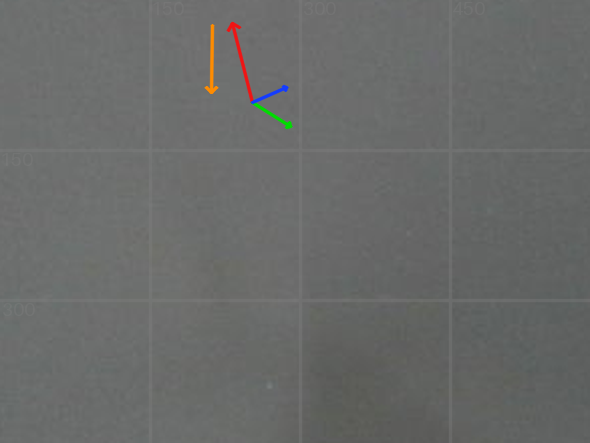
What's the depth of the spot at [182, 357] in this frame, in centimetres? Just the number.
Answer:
19.1
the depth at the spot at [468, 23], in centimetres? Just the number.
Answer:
19.7
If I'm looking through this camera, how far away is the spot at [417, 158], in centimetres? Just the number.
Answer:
19.5
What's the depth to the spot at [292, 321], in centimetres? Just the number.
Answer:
19.2
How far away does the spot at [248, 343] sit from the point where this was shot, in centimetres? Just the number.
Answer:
19.2
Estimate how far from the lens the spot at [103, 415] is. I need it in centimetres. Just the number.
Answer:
19.0
